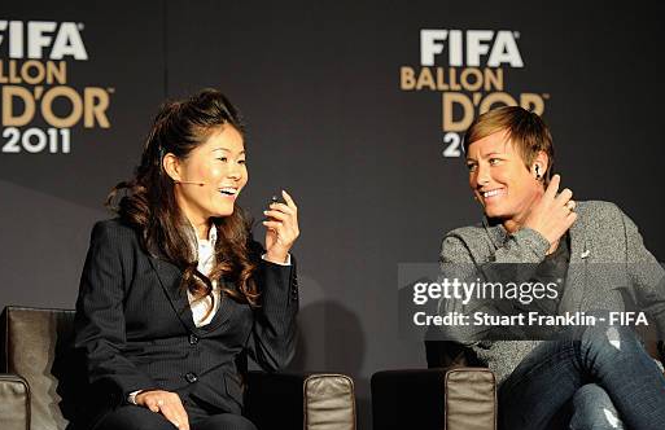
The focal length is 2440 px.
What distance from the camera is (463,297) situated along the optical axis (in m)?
6.31

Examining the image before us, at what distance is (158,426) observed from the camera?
5319 mm

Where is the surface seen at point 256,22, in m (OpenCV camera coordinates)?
(-0.28, -0.72, 9.07)

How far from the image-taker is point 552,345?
5.97 metres

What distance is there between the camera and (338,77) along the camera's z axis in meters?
9.14

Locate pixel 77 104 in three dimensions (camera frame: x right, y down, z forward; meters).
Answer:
(-0.92, -0.40, 8.83)

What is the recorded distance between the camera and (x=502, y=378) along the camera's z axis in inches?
248

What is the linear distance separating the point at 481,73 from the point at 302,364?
1328mm

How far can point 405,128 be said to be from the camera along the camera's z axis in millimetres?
9165

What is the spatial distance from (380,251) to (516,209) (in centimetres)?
249

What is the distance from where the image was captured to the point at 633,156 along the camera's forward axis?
30.9 ft

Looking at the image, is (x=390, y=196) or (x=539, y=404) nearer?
(x=539, y=404)

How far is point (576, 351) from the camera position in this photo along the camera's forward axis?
5.81 metres

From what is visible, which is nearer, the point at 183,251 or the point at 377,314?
the point at 183,251

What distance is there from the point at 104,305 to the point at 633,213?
150 inches

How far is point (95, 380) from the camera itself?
19.0ft

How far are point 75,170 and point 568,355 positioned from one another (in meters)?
3.34

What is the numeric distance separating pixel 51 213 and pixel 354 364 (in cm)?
125

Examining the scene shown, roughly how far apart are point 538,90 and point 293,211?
321 centimetres

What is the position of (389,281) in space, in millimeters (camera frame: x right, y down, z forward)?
(212, 249, 9079)

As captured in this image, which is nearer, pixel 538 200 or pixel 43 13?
pixel 538 200
